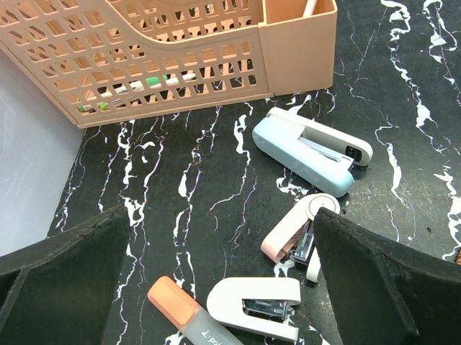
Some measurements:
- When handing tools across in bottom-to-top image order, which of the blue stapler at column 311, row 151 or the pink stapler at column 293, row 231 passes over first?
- the pink stapler
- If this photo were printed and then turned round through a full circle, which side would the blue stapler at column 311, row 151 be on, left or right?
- right
